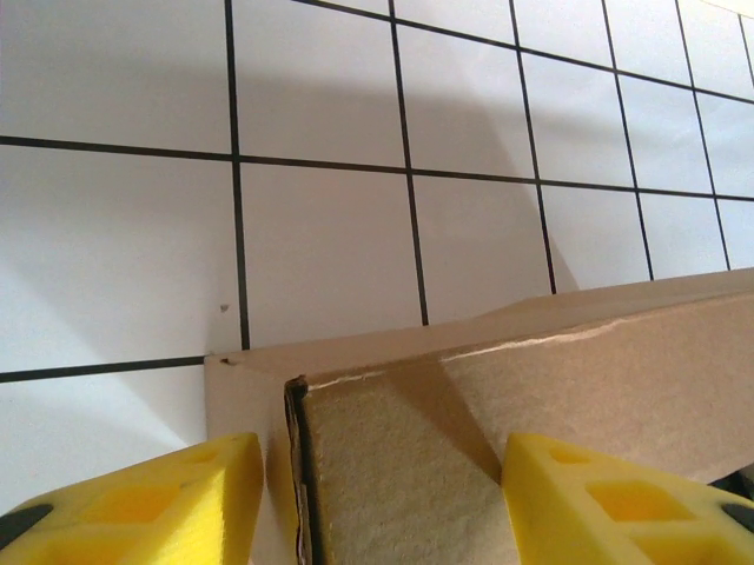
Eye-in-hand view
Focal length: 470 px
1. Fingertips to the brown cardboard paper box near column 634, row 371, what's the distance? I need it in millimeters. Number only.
66
